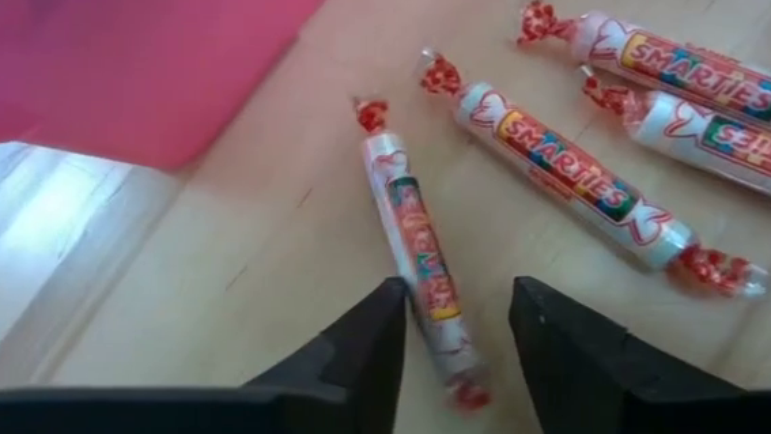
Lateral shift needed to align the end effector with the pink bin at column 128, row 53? left: 3.0 in
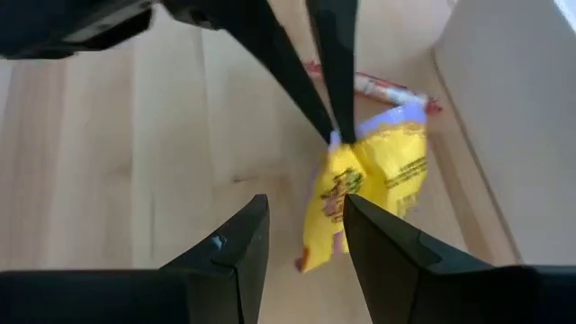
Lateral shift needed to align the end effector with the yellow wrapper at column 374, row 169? right: 1.1 in
